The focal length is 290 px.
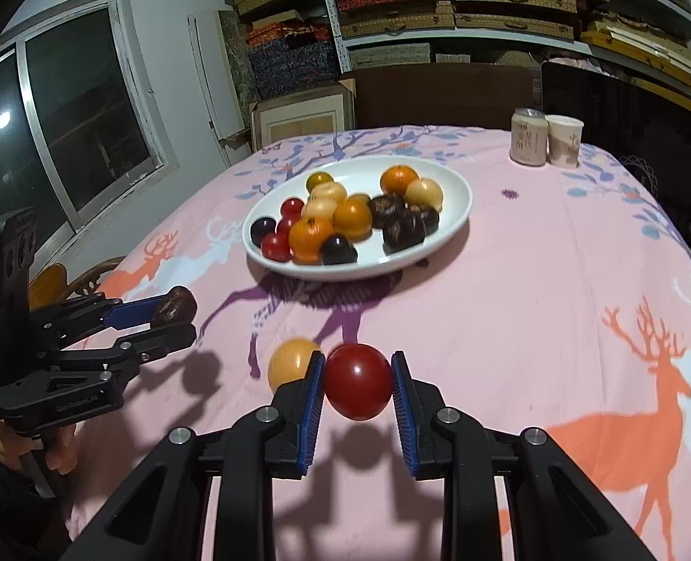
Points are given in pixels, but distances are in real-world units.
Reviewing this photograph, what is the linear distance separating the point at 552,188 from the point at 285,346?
40.5cm

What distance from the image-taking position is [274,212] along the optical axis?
366 mm

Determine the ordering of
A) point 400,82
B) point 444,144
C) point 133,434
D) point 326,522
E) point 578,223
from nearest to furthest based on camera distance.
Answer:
point 326,522 < point 133,434 < point 578,223 < point 444,144 < point 400,82

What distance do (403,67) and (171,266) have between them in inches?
50.60

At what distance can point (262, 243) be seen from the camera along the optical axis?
0.921 ft

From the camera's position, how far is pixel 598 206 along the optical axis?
0.27 metres

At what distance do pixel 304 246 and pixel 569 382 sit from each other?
0.799 feet

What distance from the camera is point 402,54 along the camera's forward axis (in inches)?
41.34

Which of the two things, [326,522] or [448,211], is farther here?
[448,211]

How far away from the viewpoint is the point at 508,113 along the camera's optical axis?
0.99 m

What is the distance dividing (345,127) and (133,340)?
140.1 cm

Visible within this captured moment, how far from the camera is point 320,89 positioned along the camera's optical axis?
4.094 ft

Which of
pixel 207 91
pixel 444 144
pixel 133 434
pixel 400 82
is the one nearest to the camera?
pixel 133 434

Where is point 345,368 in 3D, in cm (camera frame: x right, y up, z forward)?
(0.0, -3.4, 10.9)

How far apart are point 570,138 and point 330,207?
41.1cm

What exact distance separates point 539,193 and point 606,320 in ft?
0.73

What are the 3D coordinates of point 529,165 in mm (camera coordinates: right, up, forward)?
(306, 195, 393)

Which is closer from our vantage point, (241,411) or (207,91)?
(241,411)

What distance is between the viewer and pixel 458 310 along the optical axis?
217 mm

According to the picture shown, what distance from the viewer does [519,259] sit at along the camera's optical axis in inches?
9.52

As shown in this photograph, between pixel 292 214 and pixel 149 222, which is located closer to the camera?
pixel 292 214

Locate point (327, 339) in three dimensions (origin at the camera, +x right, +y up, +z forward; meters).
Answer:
(-0.014, -0.046, 0.225)

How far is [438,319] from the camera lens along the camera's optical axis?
0.21 metres
